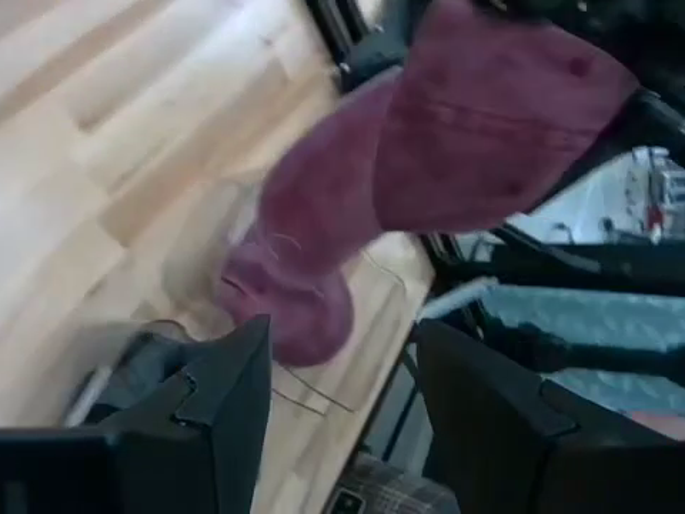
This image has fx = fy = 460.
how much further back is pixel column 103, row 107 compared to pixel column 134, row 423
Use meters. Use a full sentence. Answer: Subtracting the depth of pixel column 134, row 423 from that of pixel column 103, row 107 gives 0.336 meters.
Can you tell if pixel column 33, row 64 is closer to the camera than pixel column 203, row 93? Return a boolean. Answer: true
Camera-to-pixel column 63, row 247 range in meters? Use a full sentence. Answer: The distance from the camera to pixel column 63, row 247 is 0.367 meters.
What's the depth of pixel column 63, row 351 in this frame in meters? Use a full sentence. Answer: The picture puts pixel column 63, row 351 at a depth of 0.366 meters.
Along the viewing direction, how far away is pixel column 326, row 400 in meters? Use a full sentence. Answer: Seen from the camera, pixel column 326, row 400 lies at a depth of 0.626 meters.
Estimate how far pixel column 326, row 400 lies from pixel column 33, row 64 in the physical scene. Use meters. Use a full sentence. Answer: The distance separating pixel column 33, row 64 and pixel column 326, row 400 is roughly 0.496 meters.
